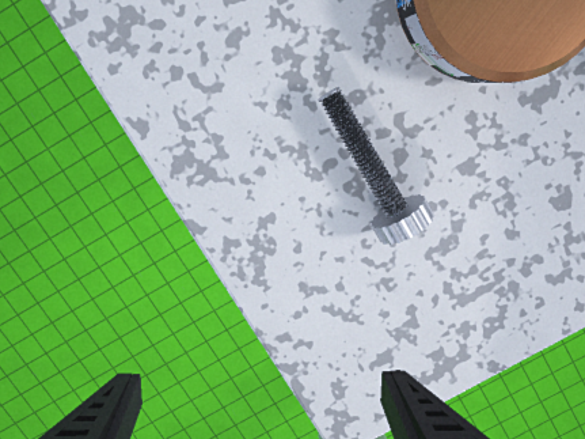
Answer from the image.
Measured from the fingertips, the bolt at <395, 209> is 132 millimeters away.
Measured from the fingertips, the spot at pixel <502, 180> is 183 millimeters away.
